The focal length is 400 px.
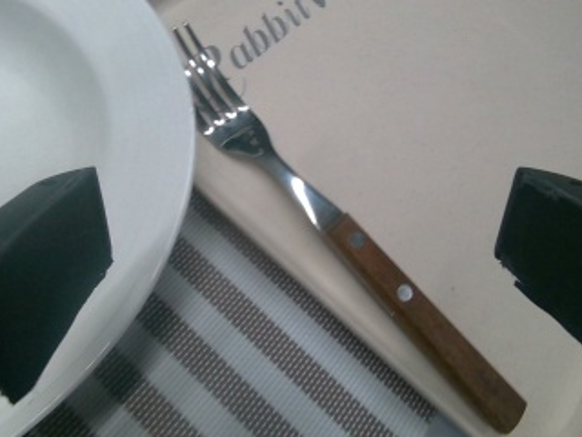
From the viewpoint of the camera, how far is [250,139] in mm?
172

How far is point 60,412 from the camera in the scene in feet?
0.425

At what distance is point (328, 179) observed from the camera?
0.174m

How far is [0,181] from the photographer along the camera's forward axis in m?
0.143

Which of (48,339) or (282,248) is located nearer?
(48,339)

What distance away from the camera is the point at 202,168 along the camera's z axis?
0.535ft

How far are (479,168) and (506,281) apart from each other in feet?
0.176

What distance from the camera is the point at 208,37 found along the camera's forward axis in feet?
0.620

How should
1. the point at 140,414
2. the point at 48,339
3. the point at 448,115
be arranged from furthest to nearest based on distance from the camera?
the point at 448,115, the point at 140,414, the point at 48,339

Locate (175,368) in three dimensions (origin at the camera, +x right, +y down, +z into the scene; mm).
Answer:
(-42, 54, 141)

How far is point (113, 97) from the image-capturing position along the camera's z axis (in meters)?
0.143

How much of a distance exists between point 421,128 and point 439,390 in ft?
0.382

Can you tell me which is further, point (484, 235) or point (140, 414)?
point (484, 235)

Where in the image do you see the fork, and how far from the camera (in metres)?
(348, 237), 0.154 metres

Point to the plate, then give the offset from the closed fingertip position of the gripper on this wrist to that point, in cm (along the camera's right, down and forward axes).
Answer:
[30, 110], offset (-10.6, -3.9, 4.6)

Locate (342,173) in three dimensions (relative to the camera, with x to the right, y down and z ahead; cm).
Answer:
(2.3, -2.0, 17.7)

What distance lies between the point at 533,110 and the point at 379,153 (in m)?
0.092

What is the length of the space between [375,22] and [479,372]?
0.571ft

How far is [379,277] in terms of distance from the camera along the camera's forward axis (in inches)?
5.94
